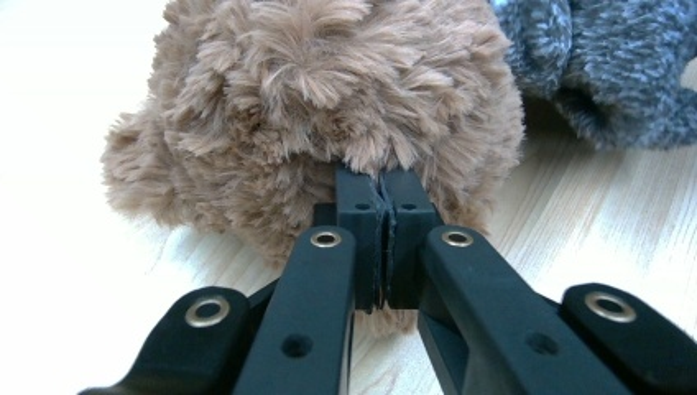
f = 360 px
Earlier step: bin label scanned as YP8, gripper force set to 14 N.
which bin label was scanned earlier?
YP8
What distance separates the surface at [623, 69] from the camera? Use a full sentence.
The distance between the lens and the surface at [623, 69] is 15.1 centimeters.
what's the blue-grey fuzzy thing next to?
It's next to the brown fluffy item.
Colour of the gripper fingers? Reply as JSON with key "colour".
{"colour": "black"}
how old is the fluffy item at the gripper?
can't tell from the photo
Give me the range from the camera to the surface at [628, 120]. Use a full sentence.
The surface at [628, 120] has a depth from the camera of 16.1 centimeters.
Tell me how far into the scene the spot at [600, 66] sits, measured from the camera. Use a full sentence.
The spot at [600, 66] lies at roughly 15.5 centimeters from the camera.
